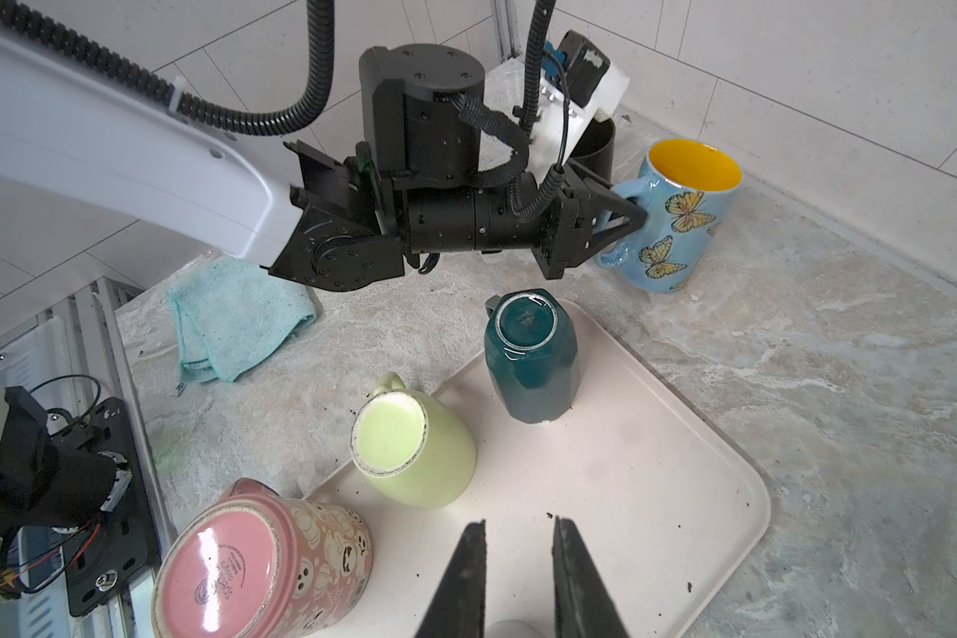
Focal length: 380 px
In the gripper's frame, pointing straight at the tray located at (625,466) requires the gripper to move down.
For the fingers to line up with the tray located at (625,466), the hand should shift 9.8 centimeters to the right.
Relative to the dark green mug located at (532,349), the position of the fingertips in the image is lower.
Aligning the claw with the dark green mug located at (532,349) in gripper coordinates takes 1.3 centimeters to the right and 4.9 centimeters down.
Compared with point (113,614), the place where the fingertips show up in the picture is higher.
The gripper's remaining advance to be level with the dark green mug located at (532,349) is 17.5 centimeters.
